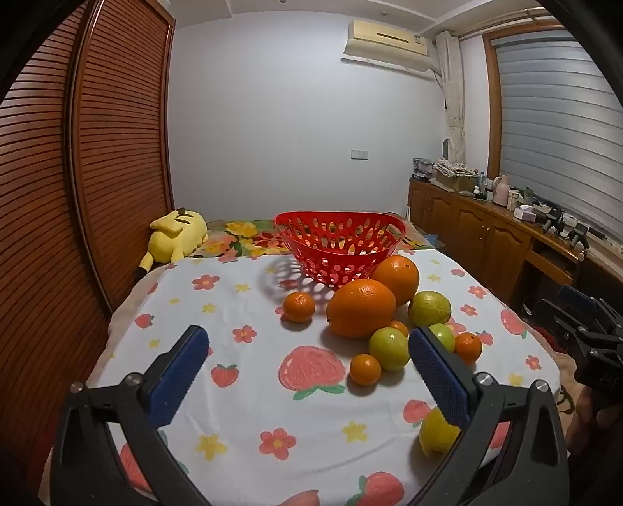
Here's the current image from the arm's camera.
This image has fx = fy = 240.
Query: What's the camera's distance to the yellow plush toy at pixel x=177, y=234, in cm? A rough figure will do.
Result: Estimated at 95 centimetres.
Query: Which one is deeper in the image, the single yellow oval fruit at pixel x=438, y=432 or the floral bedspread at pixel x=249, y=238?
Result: The floral bedspread is the farther one.
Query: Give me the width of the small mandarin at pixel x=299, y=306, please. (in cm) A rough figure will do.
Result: Roughly 5 centimetres.
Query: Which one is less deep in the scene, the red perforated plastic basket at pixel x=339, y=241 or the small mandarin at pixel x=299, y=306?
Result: That would be the small mandarin.
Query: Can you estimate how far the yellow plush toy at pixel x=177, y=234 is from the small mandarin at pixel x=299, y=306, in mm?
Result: They're about 859 millimetres apart.
